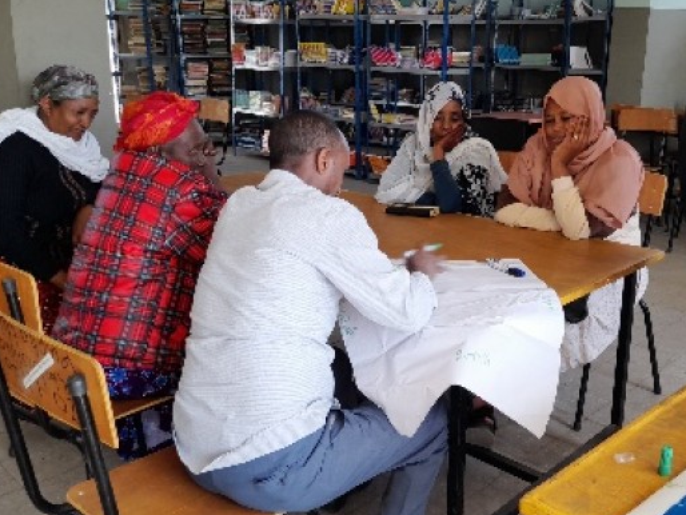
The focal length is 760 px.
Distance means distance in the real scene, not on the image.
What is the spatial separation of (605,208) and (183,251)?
1295 millimetres

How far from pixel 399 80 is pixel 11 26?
5.25 m

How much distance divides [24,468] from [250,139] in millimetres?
7584

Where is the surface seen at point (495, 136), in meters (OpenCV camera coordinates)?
(1.21, -0.96, 5.91)

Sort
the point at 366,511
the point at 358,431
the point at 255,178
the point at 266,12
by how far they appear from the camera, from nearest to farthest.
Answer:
the point at 358,431
the point at 366,511
the point at 255,178
the point at 266,12

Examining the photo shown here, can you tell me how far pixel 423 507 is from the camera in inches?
71.5

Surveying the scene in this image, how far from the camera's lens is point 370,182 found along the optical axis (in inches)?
286

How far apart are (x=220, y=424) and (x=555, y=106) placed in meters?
1.66

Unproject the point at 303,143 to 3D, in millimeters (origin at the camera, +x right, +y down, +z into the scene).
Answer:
(-82, -241, 1611)

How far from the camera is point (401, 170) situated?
3.34 meters

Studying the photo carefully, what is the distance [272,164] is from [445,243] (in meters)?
0.77

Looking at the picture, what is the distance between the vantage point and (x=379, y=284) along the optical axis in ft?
4.94

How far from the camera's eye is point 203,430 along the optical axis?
1486 mm

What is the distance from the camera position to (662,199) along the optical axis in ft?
9.50

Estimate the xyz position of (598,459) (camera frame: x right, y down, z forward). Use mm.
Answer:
(345, 273, 1003)

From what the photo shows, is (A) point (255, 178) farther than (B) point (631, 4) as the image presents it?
No

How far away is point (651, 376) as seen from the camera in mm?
3083

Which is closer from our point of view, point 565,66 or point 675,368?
point 675,368

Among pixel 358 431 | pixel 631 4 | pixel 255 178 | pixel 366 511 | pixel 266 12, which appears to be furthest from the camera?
pixel 266 12

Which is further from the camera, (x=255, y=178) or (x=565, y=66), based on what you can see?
(x=565, y=66)

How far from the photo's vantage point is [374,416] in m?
1.63

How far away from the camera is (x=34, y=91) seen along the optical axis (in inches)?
114

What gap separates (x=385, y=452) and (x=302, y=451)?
22 cm
